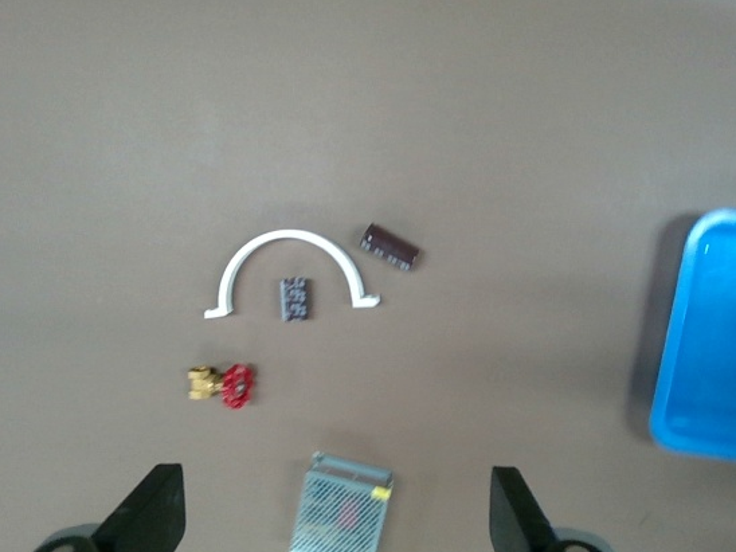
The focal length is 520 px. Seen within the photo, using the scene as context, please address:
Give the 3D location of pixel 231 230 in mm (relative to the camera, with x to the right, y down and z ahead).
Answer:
(-159, -53, 609)

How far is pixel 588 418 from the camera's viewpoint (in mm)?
595

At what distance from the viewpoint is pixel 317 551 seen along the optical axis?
61.0cm

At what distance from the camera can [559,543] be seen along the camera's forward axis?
0.358 feet

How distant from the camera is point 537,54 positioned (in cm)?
56.2

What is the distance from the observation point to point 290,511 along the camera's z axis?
638 millimetres

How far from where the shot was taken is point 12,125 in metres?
0.62

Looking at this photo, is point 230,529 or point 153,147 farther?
point 230,529

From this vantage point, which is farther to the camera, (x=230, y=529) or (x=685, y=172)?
(x=230, y=529)

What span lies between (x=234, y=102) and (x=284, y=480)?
1.485ft

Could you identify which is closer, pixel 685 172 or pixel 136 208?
pixel 685 172

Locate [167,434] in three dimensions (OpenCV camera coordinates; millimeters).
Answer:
(-251, 198, 641)

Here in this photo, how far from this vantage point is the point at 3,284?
63.9cm

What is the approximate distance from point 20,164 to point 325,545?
58.3cm

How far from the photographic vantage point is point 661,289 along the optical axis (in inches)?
22.60

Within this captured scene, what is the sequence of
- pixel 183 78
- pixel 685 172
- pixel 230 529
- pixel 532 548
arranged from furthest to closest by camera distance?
pixel 230 529
pixel 183 78
pixel 685 172
pixel 532 548

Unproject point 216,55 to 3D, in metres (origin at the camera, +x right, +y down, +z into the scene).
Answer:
(-0.169, -0.246, 0.591)

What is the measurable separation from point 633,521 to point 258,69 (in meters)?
0.68

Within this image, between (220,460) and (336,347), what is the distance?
0.21 metres

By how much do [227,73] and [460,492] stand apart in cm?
55.8

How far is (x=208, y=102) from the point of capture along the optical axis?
59.7cm

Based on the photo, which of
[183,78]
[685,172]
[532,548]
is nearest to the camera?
[532,548]

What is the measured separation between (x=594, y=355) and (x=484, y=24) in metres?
0.38
